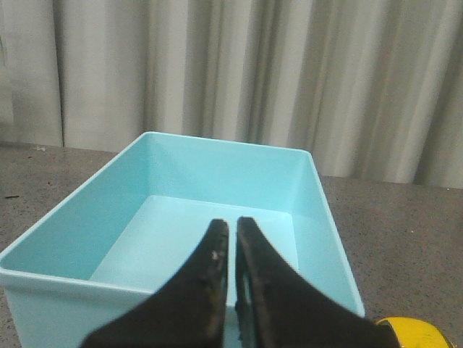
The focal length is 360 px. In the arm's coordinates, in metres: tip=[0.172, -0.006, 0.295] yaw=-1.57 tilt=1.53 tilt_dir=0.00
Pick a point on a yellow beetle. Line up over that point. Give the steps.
Yellow beetle: pixel (414, 333)
Going straight down, the gripper lands: below the picture
Error right in the picture ≈ 0.176 m
Error up in the picture ≈ 0.121 m
Picture right, in the arm's axes = (cos(yaw), sin(yaw)) = (cos(-1.57), sin(-1.57)) = (0.001, -1.000)
Picture up, in the arm's axes = (-sin(yaw), cos(yaw)) = (1.000, 0.001)
Move = error right * picture right + error up * picture up = 0.176 * (0.001, -1.000) + 0.121 * (1.000, 0.001) = (0.121, -0.176) m
Goal = tip + move = (0.172, -0.006) + (0.121, -0.176) = (0.293, -0.182) m
Length of the move = sqrt(0.121^2 + (-0.176)^2) = 0.214 m
Lined up to begin with (within 0.02 m)? 0.214 >= 0.02, so no
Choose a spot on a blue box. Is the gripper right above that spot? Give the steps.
Blue box: pixel (111, 243)
Going straight down, the gripper lands: below the picture
Error right in the picture ≈ -0.104 m
Error up in the picture ≈ 0.240 m
Picture right, in the arm's axes = (cos(yaw), sin(yaw)) = (cos(-1.57), sin(-1.57)) = (0.001, -1.000)
Picture up, in the arm's axes = (-sin(yaw), cos(yaw)) = (1.000, 0.001)
Move = error right * picture right + error up * picture up = -0.104 * (0.001, -1.000) + 0.240 * (1.000, 0.001) = (0.240, 0.104) m
Goal = tip + move = (0.172, -0.006) + (0.240, 0.104) = (0.412, 0.098) m
Length of the move = sqrt(0.240^2 + 0.104^2) = 0.262 m
Lined up (within 0.02 m)? 0.262 >= 0.02, so no
